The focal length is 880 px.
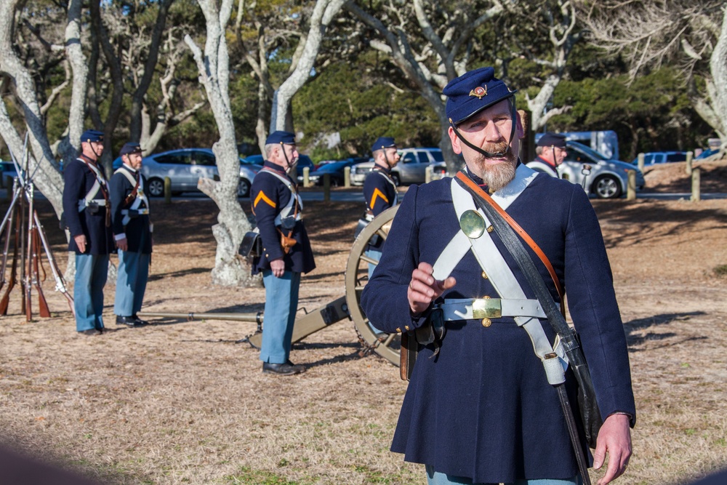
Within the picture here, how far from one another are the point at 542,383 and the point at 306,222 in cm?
1872

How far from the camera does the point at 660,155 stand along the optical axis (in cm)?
3669

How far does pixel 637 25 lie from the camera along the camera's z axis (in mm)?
15289

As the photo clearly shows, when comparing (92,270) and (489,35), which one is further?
(489,35)

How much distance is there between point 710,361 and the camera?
6883mm

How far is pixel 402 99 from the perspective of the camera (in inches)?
1462

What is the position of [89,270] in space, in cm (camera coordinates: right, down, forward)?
(-251, 25, 805)

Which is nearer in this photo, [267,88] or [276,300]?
[276,300]

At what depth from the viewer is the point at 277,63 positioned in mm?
37656

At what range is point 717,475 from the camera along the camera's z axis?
77cm

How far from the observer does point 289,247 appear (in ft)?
21.1

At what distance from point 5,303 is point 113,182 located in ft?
6.31

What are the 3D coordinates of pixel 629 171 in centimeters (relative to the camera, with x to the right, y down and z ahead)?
(687, -184, 2269)

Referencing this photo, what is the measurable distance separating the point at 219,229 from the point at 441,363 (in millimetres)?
10147

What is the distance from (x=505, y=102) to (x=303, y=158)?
31179 millimetres

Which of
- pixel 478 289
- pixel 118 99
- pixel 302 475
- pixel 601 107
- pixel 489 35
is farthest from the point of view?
pixel 601 107

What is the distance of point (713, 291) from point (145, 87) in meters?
12.0

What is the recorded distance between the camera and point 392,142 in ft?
25.8

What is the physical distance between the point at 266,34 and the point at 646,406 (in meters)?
18.7

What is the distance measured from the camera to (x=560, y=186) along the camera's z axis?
2.53 metres

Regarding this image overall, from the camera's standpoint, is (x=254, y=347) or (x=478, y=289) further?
(x=254, y=347)

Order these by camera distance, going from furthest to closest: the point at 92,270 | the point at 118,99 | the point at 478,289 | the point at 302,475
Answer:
the point at 118,99, the point at 92,270, the point at 302,475, the point at 478,289

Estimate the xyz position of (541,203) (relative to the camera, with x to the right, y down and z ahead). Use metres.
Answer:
(0.51, -0.11, 2.52)
